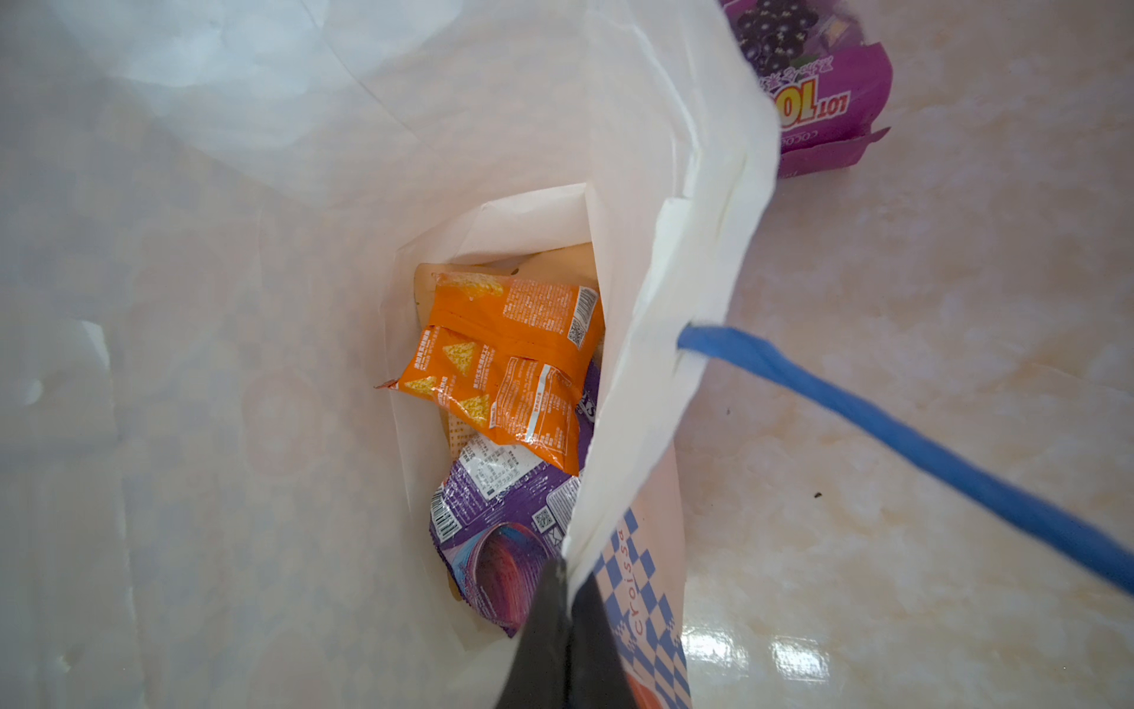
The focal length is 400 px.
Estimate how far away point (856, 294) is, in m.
0.30
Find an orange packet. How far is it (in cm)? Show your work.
Position in the image: (514, 333)
Edges: (479, 431), (542, 283)
Apparent size = √((542 − 479)² + (431 − 283)²) = 161 px
Real size ≈ 10.0 cm
Depth = focal length × real size ÷ apparent size = 400 × 10.0 ÷ 161 = 24.8 cm
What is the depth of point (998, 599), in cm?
24.9
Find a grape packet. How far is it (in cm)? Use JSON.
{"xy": [824, 75], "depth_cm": 26.5}
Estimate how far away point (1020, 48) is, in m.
0.29
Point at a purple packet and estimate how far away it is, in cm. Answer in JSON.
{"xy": [502, 506], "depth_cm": 26.8}
